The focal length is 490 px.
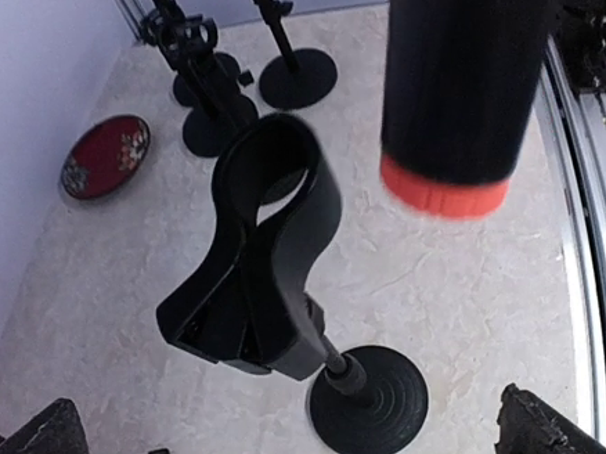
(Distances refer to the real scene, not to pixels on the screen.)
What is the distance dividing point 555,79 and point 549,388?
0.399 meters

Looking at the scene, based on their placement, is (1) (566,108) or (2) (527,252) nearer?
(2) (527,252)

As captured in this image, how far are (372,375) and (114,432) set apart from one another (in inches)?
11.37

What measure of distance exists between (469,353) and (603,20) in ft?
1.512

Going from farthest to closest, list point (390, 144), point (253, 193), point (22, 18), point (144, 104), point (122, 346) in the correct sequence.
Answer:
point (144, 104) → point (22, 18) → point (122, 346) → point (253, 193) → point (390, 144)

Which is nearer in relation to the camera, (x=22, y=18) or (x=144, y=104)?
(x=22, y=18)

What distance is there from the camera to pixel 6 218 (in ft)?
1.990

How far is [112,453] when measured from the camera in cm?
47.1

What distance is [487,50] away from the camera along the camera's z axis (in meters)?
0.077

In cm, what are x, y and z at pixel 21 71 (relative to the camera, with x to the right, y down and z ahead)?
(-42.1, -22.6, 62.1)

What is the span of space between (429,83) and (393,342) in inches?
16.05

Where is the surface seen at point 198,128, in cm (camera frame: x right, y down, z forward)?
(-14.8, -13.9, 67.1)

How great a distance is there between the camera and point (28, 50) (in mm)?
632

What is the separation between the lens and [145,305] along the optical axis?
1.834 ft

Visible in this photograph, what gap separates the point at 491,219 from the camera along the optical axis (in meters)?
0.500

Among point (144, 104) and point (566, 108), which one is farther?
point (144, 104)

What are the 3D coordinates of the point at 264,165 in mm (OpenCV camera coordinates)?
(-15, -24, 193)

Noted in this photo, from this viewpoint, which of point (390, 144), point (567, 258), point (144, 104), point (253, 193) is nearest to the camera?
point (390, 144)

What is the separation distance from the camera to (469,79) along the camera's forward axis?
0.269 ft

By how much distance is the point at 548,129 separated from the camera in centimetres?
53.4

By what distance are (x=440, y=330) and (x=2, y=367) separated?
1.837ft

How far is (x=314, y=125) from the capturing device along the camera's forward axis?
0.633m

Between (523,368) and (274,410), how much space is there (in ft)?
0.789
